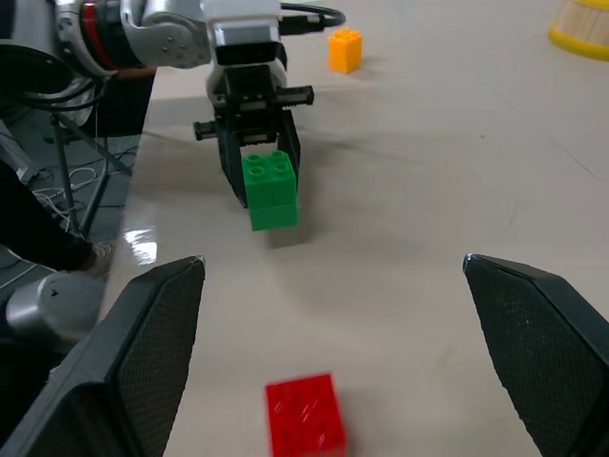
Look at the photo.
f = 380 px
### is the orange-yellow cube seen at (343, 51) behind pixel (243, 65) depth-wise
Yes

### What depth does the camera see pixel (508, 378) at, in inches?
3.2

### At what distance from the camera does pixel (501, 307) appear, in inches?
3.3

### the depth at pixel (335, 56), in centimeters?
46.1

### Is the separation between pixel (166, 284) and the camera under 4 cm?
No

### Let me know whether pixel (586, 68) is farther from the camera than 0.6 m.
No

